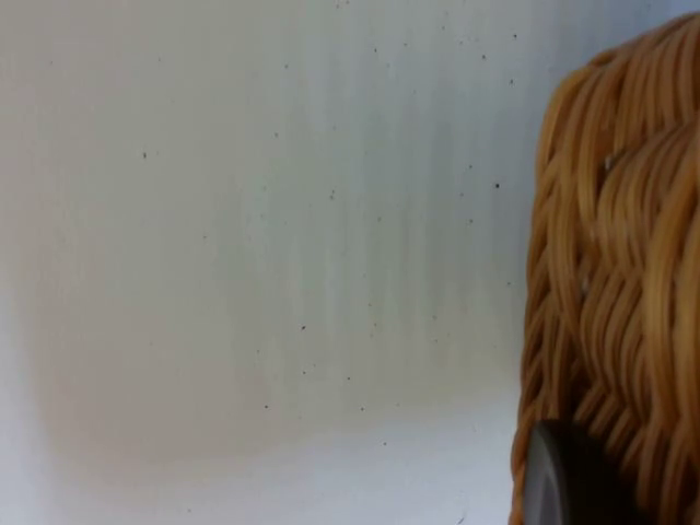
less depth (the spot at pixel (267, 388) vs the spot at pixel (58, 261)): the spot at pixel (58, 261)
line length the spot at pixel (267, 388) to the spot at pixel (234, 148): 2.9 inches
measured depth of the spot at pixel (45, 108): 6.6 inches
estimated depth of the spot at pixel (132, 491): 7.7 inches
